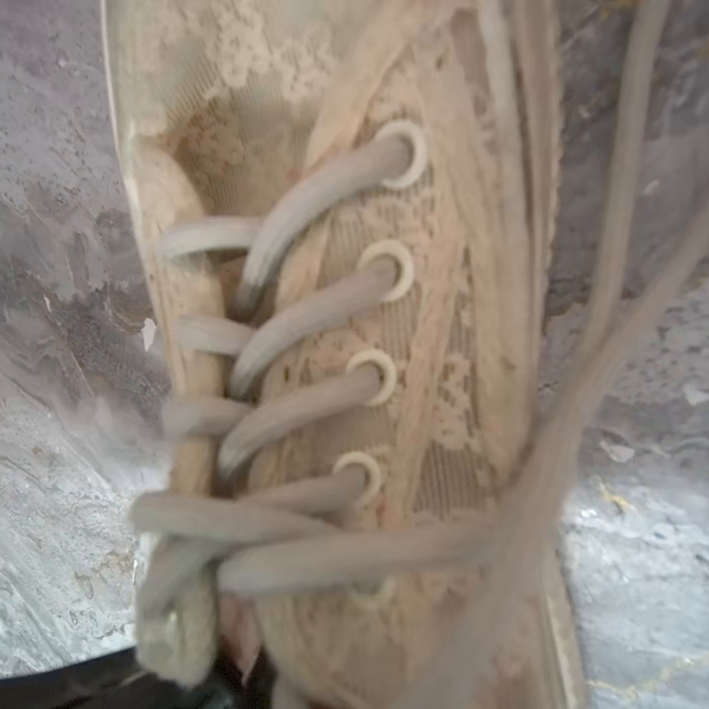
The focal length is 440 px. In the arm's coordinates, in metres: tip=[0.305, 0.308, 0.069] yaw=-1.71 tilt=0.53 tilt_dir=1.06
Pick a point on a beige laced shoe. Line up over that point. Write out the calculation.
Beige laced shoe: at (427, 94)
Where the gripper would land: (407, 515)
Offset right in the picture ≈ 0.010 m
Offset up in the picture ≈ 0.100 m
Picture right, in the arm's axes = (cos(yaw), sin(yaw)) = (cos(-1.71), sin(-1.71)) = (-0.139, -0.990)
Picture up, in the arm's axes = (-sin(yaw), cos(yaw)) = (0.990, -0.139)
Move = offset right · picture right + offset up · picture up = 0.010 · (-0.139, -0.990) + 0.100 · (0.990, -0.139) = (0.098, -0.024) m
New position = tip + move = (0.305, 0.308) + (0.098, -0.024) = (0.403, 0.284) m
Distance to move = √(0.098² + (-0.024)²) = 0.101 m
Lined up already (within 0.02 m)? 0.101 ≥ 0.02, so no
